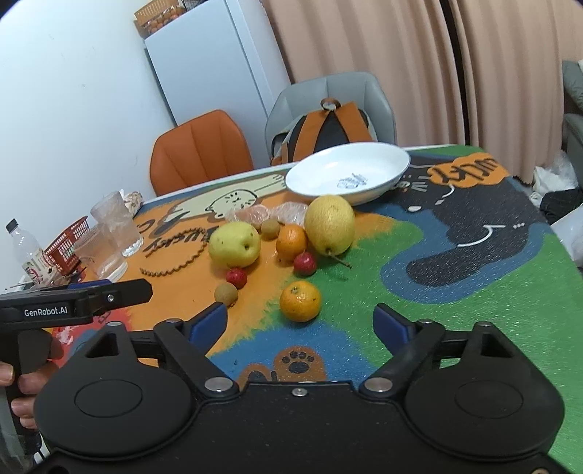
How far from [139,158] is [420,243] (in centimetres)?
118.8

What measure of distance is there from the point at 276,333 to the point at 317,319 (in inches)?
1.68

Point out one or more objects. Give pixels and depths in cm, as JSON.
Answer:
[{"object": "white plate", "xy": [379, 160], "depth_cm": 45.3}, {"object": "yellow pear", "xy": [329, 224], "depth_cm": 28.8}, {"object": "cartoon table mat", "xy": [455, 291], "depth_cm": 22.4}, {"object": "mandarin", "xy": [300, 301], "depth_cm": 23.7}, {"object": "brown longan", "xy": [226, 293], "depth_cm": 29.0}, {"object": "green pear", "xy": [234, 244], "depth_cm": 30.9}]

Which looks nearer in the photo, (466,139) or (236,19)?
(236,19)

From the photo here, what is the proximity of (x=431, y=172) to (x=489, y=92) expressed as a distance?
1332 millimetres

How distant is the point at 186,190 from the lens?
2.331ft

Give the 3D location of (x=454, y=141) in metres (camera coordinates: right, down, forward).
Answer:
(0.938, -0.597, 1.372)

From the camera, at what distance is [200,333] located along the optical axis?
104mm

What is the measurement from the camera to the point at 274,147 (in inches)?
35.88

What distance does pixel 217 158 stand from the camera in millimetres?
1150

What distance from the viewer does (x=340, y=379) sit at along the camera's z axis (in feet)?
0.637

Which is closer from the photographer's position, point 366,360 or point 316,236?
point 366,360

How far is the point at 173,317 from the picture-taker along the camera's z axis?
12.05 inches

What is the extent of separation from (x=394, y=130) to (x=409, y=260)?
0.629 metres

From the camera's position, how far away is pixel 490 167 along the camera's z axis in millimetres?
371

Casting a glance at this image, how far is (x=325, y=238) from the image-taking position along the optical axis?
28.6 centimetres

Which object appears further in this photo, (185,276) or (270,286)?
(185,276)

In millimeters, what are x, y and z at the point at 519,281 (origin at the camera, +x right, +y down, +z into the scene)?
(217, 41, 200)
